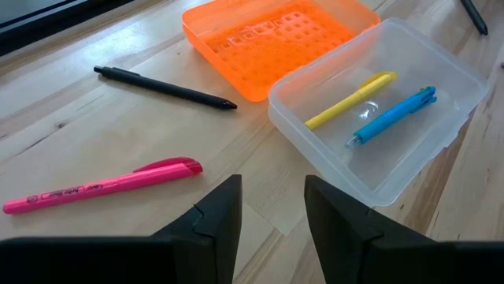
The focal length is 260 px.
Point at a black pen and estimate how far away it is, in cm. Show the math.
Pixel: (114, 73)
Opposite edges: (94, 68), (236, 107)
Size in the image = √((236 - 94)² + (107 - 68)²) = 147 px
True size ≈ 14.6 cm
Depth = focal length × true size / size in the image = 260 × 14.6 / 147 = 25.8 cm
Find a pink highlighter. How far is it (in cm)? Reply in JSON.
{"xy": [168, 170], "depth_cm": 19.9}
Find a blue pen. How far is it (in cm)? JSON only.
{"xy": [420, 99], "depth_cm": 27.3}
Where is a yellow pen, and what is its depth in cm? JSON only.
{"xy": [380, 80], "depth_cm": 28.4}
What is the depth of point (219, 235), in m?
0.066
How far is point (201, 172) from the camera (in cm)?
21.2
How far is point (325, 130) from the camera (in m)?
0.251
